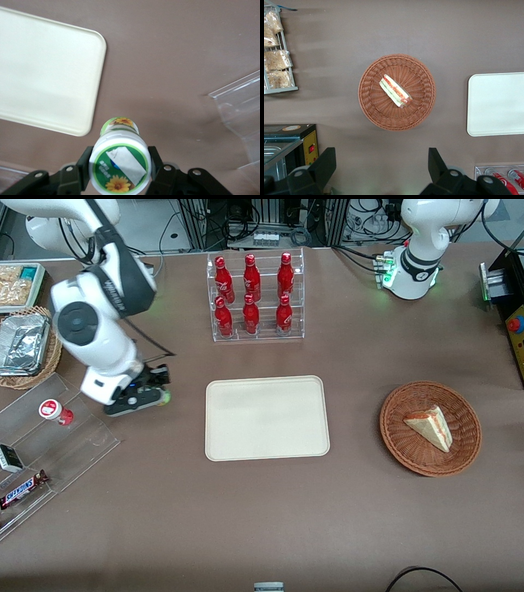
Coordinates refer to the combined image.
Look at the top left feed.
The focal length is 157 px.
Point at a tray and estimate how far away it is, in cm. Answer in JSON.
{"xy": [45, 69], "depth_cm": 38.5}
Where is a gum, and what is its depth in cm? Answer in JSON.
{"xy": [119, 163], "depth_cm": 13.1}
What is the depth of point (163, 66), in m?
0.38
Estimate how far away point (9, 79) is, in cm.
39.1
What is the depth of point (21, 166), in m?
0.45
